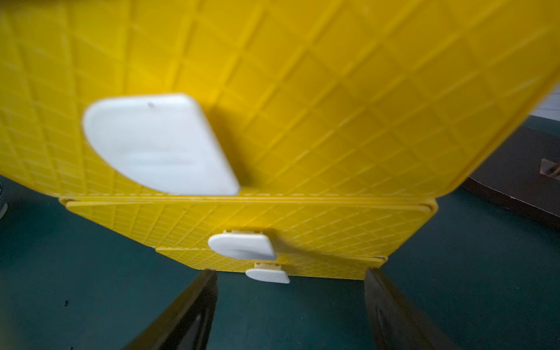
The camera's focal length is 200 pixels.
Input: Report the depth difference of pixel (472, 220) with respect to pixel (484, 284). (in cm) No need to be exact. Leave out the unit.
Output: 4
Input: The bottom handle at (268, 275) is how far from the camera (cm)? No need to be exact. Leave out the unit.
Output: 17
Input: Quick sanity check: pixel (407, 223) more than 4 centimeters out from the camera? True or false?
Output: true
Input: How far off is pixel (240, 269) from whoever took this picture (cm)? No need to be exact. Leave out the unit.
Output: 20
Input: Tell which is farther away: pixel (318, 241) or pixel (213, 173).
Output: pixel (318, 241)
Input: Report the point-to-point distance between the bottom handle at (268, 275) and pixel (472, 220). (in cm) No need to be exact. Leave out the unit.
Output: 24
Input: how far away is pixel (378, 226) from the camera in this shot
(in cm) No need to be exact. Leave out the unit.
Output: 10
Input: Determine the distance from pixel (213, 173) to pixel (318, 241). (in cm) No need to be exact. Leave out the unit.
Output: 8
